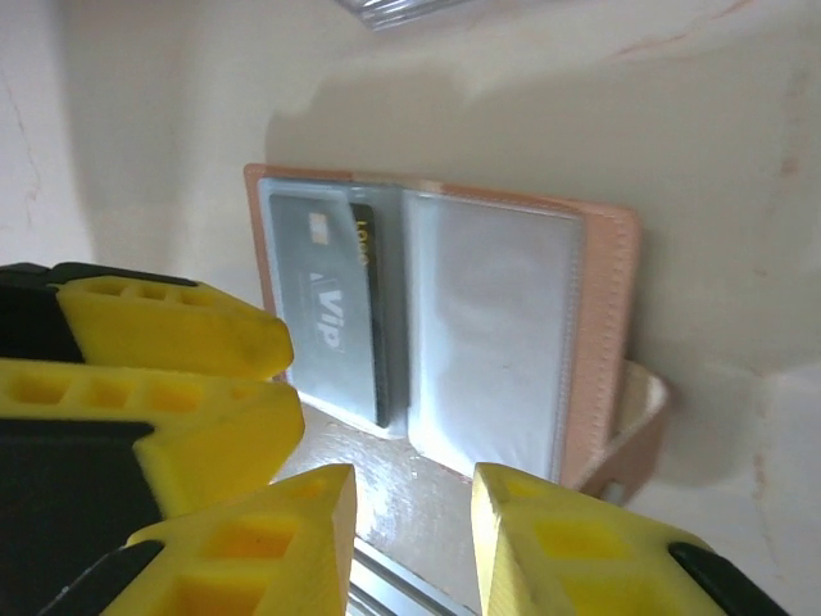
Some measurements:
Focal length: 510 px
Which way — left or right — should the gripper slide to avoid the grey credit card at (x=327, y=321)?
right

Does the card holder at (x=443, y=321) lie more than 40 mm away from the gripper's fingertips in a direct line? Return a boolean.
True

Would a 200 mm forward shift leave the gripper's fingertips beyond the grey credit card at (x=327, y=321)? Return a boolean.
True

